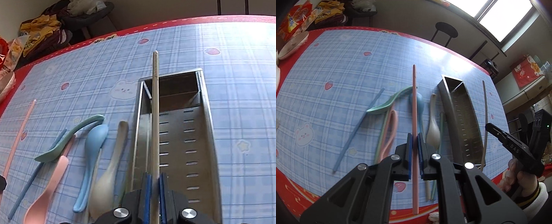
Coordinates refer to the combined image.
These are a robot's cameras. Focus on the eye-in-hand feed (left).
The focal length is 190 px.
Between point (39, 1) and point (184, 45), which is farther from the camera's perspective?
point (39, 1)

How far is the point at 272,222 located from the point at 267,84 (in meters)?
0.21

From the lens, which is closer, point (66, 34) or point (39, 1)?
point (66, 34)

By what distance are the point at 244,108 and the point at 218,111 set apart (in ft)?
0.13

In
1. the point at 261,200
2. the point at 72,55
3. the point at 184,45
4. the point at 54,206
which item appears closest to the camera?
the point at 261,200

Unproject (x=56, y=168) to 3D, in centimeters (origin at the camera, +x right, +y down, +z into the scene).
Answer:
(-13.0, 8.6, 26.2)

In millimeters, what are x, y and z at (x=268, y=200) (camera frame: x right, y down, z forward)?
(144, 95, 149)

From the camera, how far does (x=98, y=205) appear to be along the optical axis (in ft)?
0.68

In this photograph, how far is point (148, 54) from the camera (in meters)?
0.39

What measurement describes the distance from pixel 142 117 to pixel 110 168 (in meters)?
0.08

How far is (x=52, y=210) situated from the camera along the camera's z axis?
0.782 feet

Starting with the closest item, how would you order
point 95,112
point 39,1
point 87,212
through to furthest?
point 87,212
point 95,112
point 39,1

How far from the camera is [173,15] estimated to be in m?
1.09

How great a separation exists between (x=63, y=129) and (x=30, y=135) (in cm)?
11.3

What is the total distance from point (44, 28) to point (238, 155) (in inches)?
42.40

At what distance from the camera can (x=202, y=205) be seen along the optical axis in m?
0.18

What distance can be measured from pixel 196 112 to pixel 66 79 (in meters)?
0.35

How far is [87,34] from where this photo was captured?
108.9 cm

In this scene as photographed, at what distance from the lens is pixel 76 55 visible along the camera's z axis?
1.768 ft

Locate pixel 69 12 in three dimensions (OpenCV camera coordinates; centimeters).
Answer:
(-42.3, -60.6, 95.2)

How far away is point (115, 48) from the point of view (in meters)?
0.47

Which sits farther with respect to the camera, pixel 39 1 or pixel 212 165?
pixel 39 1

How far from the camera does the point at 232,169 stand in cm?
18.9
